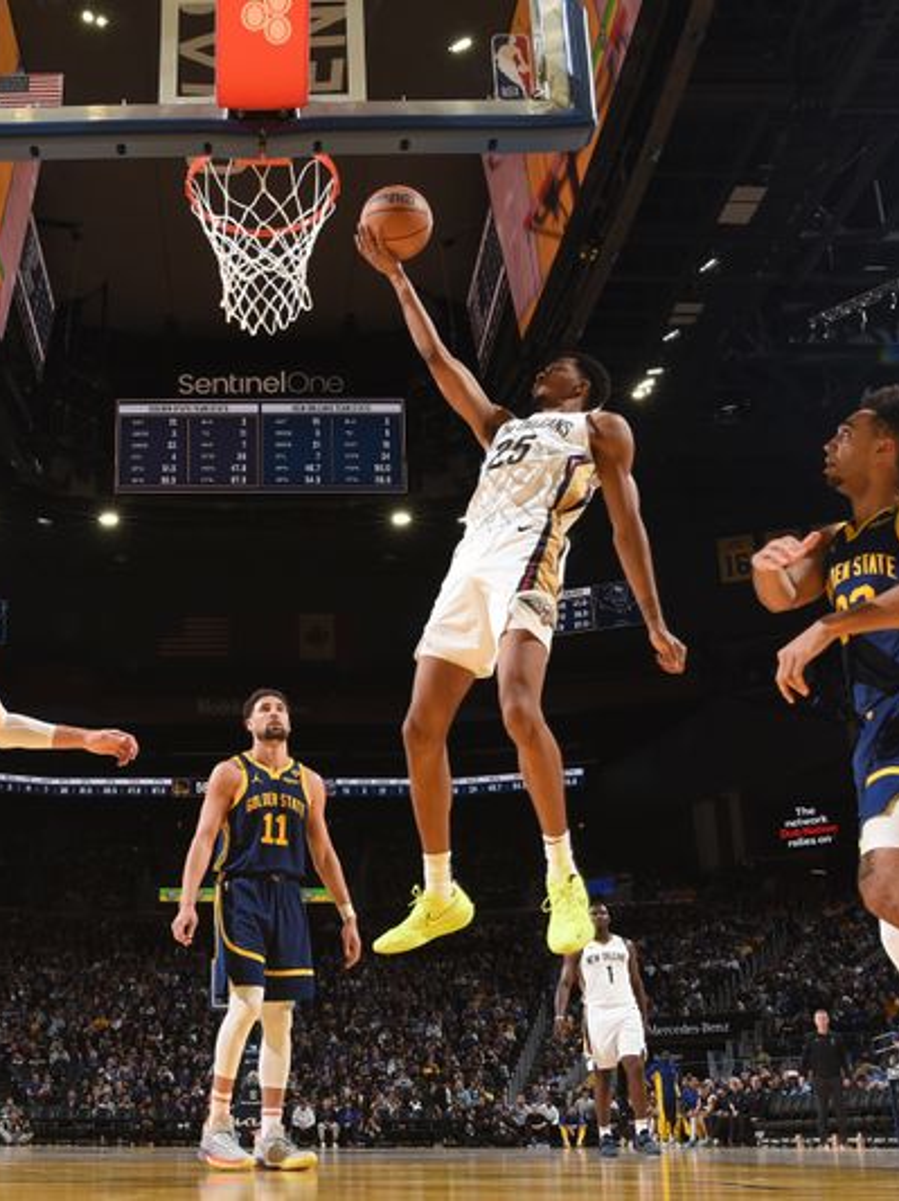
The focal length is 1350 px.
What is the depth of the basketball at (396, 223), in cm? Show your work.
Opposite edges: (400, 184), (400, 262)
True span ≈ 29.2 cm
Span in the image = 262 - 184 = 78 px
Depth = focal length * true span / span in the image = 1350 * 29.2 / 78 = 505.4 cm
